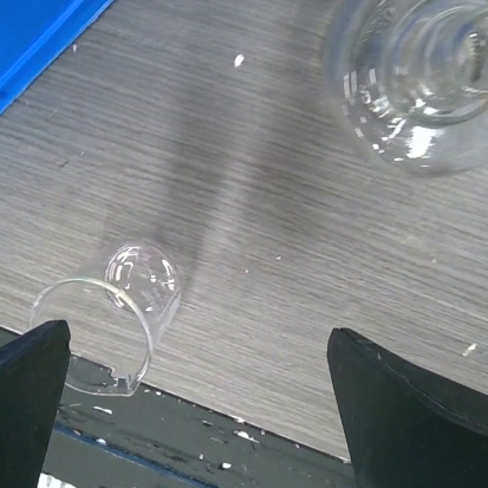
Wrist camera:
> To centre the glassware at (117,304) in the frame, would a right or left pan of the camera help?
left
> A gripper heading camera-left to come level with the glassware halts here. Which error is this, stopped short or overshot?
stopped short
